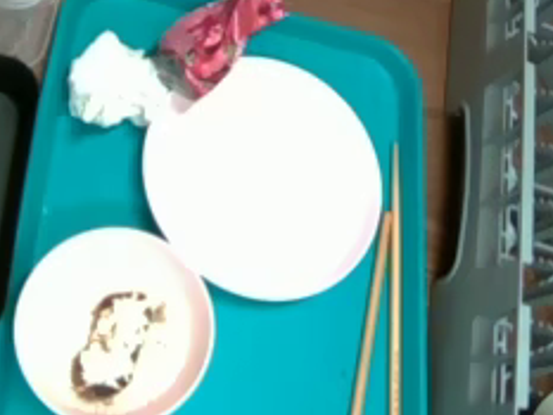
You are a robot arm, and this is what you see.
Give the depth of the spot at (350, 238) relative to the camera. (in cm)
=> It's roughly 59.4 centimetres from the lens.
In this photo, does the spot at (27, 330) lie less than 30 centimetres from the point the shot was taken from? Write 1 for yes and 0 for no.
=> 0
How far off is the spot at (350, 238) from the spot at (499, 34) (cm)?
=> Just about 21.4 centimetres.
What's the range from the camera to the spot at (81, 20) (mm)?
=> It's 565 millimetres away.
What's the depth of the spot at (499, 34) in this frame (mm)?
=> 632 millimetres from the camera.
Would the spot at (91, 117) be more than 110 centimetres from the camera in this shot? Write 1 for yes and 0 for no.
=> 0
